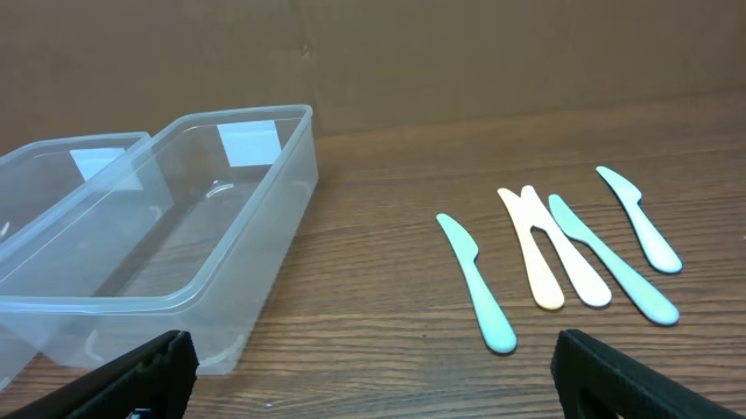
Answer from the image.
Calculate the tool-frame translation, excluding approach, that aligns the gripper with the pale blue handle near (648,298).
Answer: right 21.2 centimeters, down 11.1 centimeters
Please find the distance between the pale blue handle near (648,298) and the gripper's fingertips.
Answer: approximately 28.9 centimeters
